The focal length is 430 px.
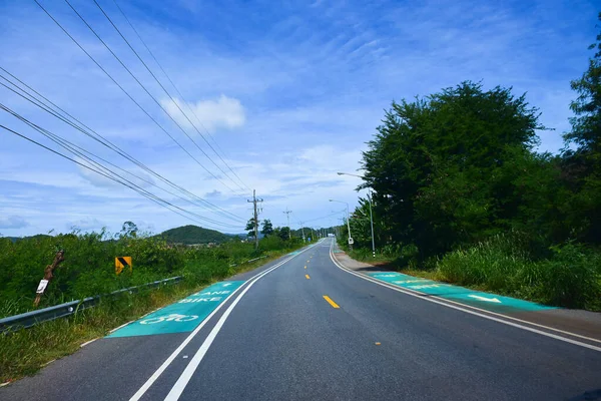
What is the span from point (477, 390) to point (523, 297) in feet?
27.8

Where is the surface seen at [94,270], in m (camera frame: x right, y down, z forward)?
(-7.21, 2.44, 15.02)

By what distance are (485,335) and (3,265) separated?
11.6 meters

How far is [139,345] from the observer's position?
8281 mm

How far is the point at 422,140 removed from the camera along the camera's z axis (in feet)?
82.6

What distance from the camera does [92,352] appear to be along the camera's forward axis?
26.0 feet

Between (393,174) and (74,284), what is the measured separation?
61.4ft

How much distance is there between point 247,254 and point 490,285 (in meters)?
38.5

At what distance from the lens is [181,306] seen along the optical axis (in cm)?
1454

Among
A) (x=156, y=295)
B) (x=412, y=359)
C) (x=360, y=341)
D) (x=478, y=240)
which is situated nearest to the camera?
(x=412, y=359)

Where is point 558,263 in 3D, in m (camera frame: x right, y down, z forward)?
(6.66, 1.62, 11.08)

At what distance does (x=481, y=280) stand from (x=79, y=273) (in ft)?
44.6

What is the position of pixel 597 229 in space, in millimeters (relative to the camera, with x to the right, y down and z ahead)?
(9662, 929, 13953)

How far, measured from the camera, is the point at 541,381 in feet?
16.7

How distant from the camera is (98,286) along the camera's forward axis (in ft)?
38.8

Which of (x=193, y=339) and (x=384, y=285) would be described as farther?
(x=384, y=285)

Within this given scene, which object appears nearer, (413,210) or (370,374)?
(370,374)

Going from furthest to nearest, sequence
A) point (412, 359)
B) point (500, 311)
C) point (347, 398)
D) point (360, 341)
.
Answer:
point (500, 311)
point (360, 341)
point (412, 359)
point (347, 398)

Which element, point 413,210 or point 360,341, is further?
point 413,210

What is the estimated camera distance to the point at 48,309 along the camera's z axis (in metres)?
9.10

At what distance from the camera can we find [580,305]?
10180mm

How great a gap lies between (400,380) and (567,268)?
7.56m

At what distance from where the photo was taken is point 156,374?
20.3 ft
